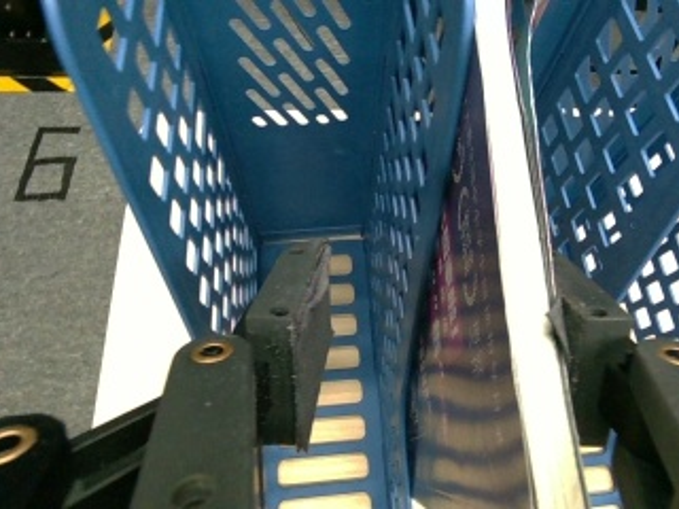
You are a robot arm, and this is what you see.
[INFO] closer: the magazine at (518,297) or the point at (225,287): the magazine at (518,297)
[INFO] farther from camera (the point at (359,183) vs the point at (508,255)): the point at (359,183)
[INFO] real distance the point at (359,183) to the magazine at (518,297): 0.242 meters
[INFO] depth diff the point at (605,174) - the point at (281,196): -0.134 meters
